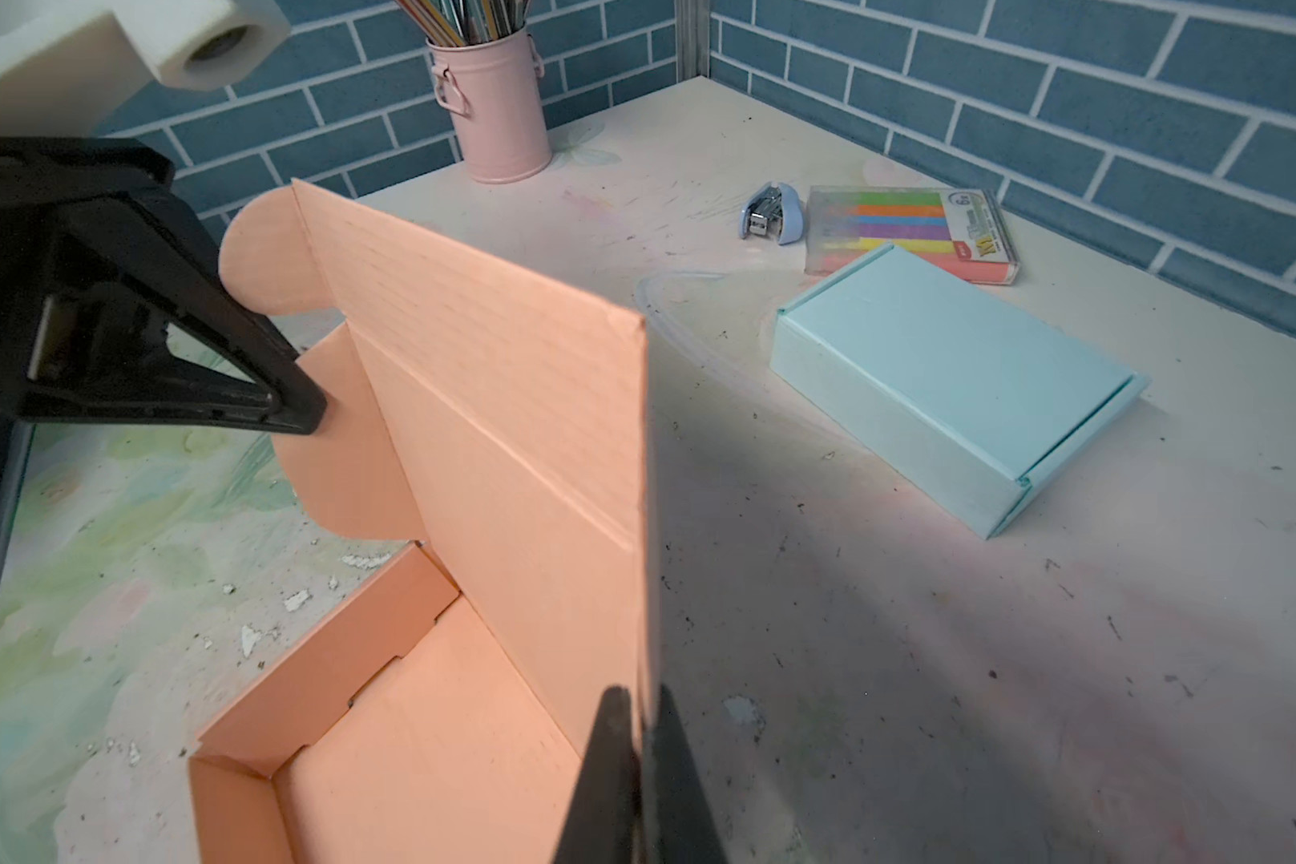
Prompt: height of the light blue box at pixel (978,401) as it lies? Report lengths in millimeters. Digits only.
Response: 44

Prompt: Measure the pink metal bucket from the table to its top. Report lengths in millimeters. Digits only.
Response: 107

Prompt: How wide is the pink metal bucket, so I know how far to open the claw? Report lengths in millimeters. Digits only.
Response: 86

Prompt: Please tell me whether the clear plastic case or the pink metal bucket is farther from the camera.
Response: pink metal bucket

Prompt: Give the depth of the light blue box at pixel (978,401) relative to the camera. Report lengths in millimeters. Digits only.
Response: 269

